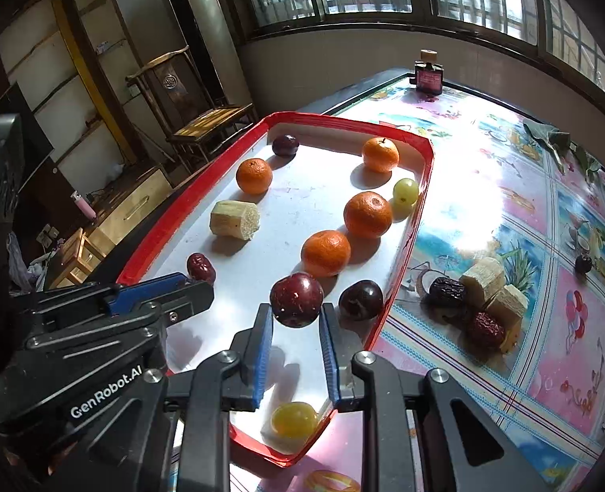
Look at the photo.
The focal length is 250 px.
Between the spot at <461, 306> and the spot at <173, 151>, the object deeper in the scene is the spot at <173, 151>.
The Euclidean distance from the spot at <324, 212> to the spot at <173, 151> measures 197.1 cm.
The spot at <324, 212> appears at a camera distance of 21.1 cm.
Comparing the spot at <172, 227> and the spot at <164, 94>, the smaller distance from the camera belongs to the spot at <172, 227>.
The camera sees the spot at <172, 106> at a depth of 120.2 cm.
The range from the camera to the spot at <206, 116> is 129.7 cm.
